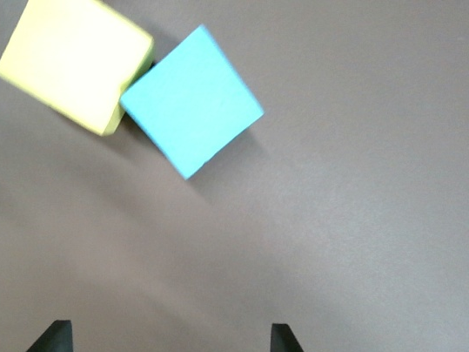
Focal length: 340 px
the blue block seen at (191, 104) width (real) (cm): 6
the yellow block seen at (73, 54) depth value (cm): 18
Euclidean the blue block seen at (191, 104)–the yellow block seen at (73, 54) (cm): 7
